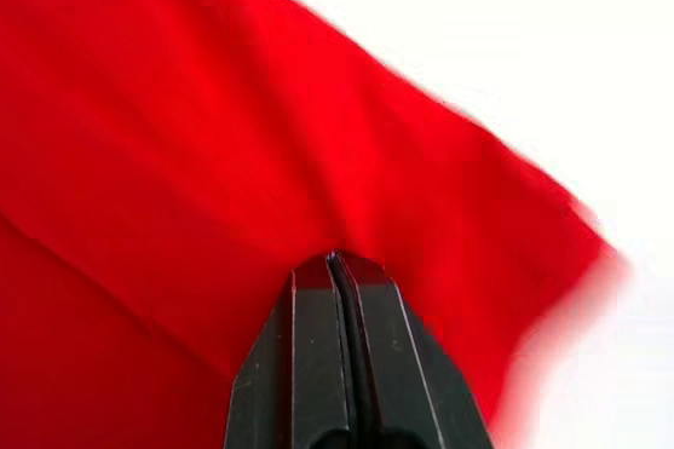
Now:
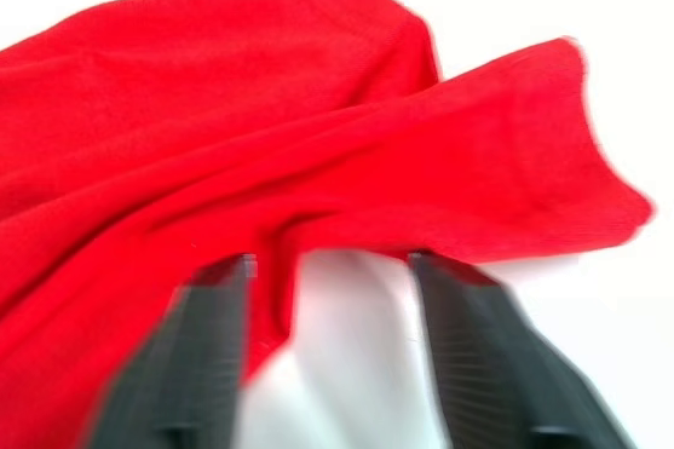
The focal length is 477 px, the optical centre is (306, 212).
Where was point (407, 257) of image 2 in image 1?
on the gripper
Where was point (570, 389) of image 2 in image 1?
on the gripper
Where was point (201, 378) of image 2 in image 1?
on the gripper
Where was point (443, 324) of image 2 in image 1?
on the gripper
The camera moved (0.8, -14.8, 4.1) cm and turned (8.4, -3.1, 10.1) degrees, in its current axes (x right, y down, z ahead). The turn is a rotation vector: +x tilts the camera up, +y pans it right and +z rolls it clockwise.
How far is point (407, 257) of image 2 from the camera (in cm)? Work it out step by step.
In image 1: it moves with the camera, so can't triangulate
Estimated depth ~ 10.6 cm
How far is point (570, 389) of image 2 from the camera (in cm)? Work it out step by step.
In image 1: it moves with the camera, so can't triangulate
Estimated depth ~ 6.3 cm
